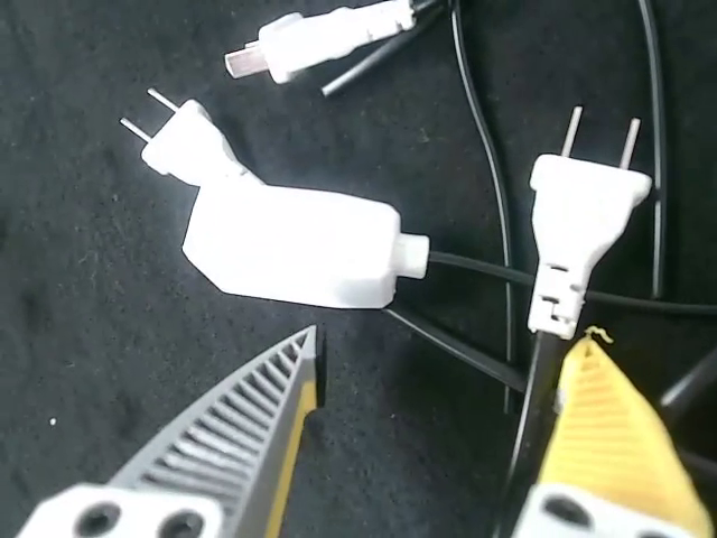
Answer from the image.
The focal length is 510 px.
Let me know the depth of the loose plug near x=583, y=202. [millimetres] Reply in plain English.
The z-distance from the camera to the loose plug near x=583, y=202 is 116 mm.
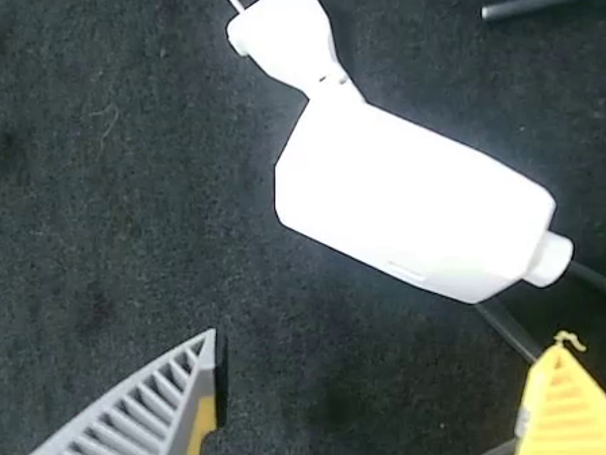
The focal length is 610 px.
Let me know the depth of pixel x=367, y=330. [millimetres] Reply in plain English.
The z-distance from the camera to pixel x=367, y=330 is 145 mm.
